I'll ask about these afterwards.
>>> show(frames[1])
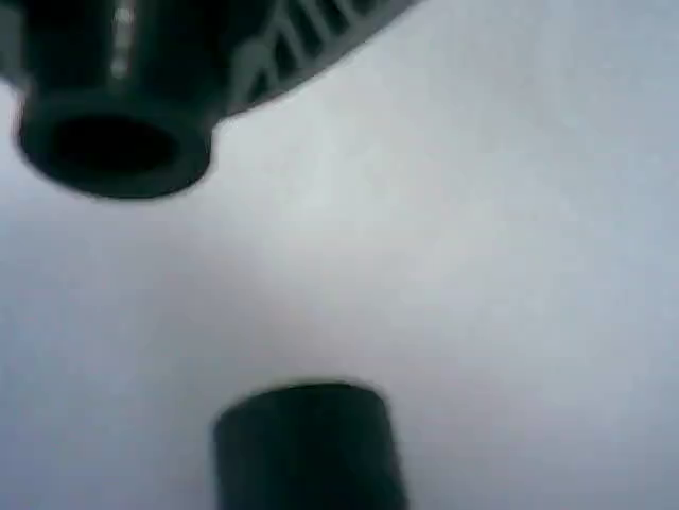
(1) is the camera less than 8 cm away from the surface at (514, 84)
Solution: No
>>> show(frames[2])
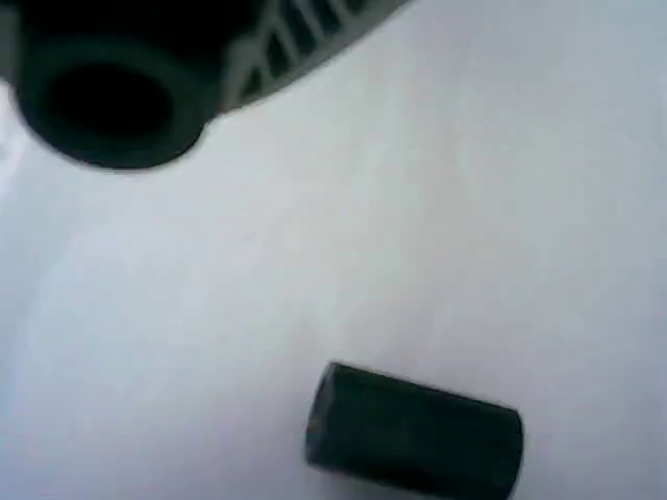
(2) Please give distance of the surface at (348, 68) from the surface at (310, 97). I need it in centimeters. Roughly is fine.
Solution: About 2 cm
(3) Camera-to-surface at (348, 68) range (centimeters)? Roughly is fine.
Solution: About 19 cm
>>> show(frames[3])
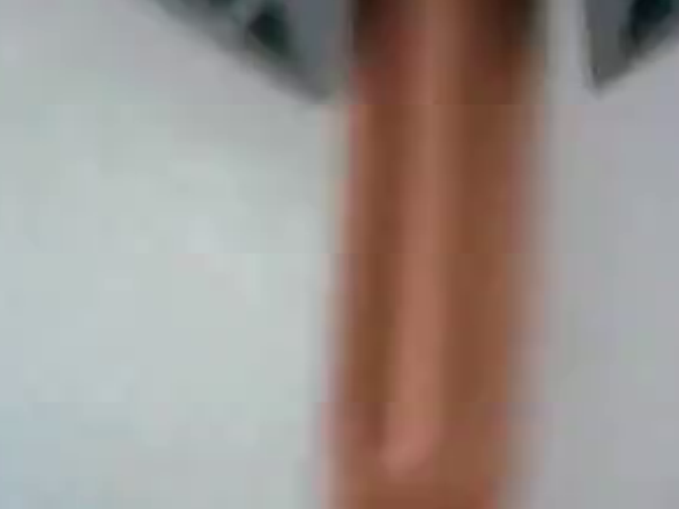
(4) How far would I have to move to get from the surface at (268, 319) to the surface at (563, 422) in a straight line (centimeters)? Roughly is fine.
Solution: About 4 cm
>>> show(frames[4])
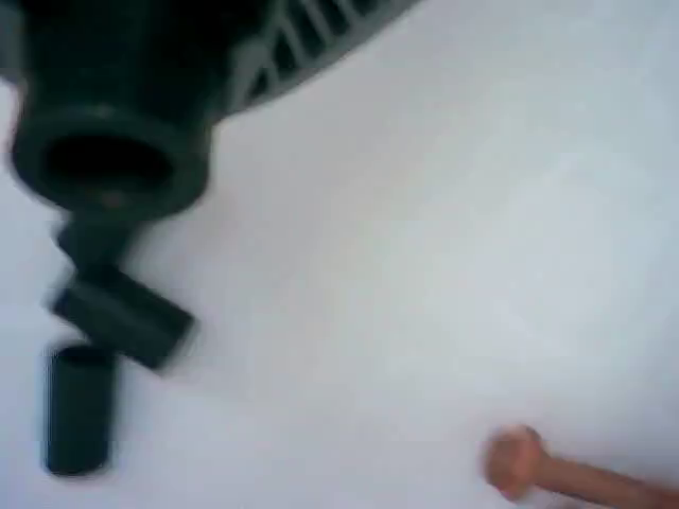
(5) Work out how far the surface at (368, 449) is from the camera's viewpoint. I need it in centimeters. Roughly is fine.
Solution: About 25 cm
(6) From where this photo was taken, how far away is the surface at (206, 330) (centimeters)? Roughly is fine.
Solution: About 27 cm
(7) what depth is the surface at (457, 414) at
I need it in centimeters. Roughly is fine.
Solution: About 25 cm
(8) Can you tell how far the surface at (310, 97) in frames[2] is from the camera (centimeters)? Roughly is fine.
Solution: About 19 cm
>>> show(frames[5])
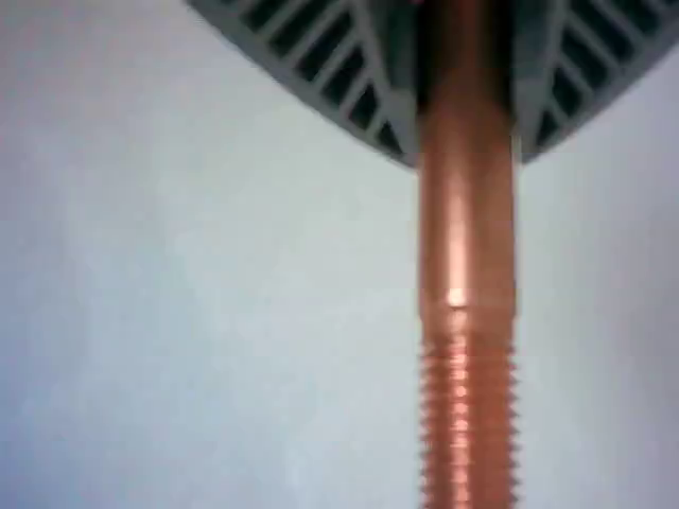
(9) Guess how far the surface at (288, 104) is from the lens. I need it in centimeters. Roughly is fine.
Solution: About 18 cm
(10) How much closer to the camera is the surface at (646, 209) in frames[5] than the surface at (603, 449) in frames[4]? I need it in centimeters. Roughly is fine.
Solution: 7 cm
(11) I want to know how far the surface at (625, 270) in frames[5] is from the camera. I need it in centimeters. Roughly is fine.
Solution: About 19 cm
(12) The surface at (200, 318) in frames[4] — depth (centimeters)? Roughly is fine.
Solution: About 27 cm
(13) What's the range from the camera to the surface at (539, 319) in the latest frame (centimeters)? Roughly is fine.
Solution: About 20 cm
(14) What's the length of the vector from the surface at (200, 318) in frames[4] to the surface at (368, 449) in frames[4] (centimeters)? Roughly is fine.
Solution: About 11 cm
